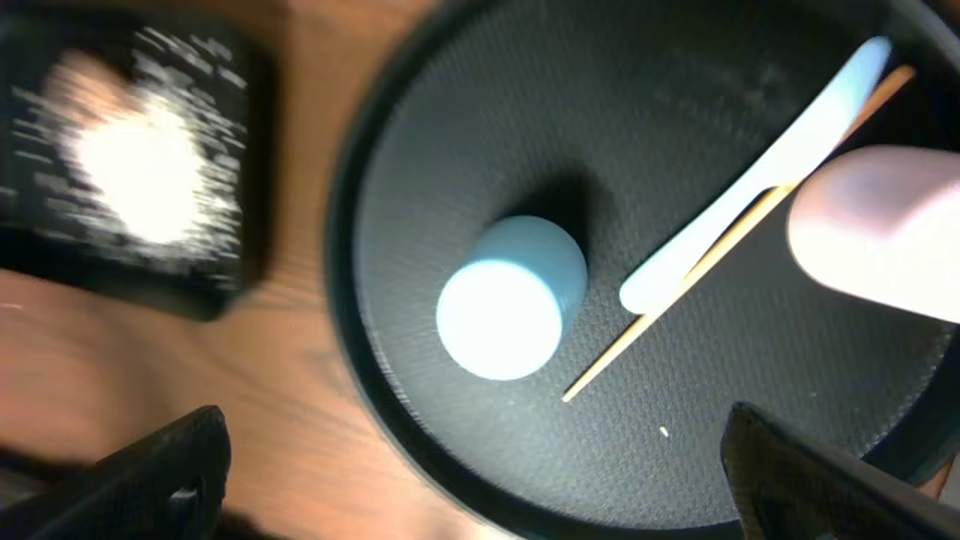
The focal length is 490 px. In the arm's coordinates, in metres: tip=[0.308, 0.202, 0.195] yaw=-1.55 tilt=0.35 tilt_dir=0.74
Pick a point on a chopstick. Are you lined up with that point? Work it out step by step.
Chopstick: at (902, 75)
Going straight down, the gripper lands at: (538, 311)
Offset right in the image ≈ 0.158 m
Offset up in the image ≈ 0.102 m
Image right, in the arm's axes = (cos(yaw), sin(yaw)) = (cos(-1.55), sin(-1.55)) = (0.021, -1.000)
Image up, in the arm's axes = (-sin(yaw), cos(yaw)) = (1.000, 0.021)
Move = offset right · image right + offset up · image up = 0.158 · (0.021, -1.000) + 0.102 · (1.000, 0.021) = (0.105, -0.156) m
Target = tip + move = (0.308, 0.202) + (0.105, -0.156) = (0.413, 0.046) m
Length of the move = √(0.105² + (-0.156)²) = 0.188 m
Lined up (within 0.02 m)? 0.188 ≥ 0.02, so no
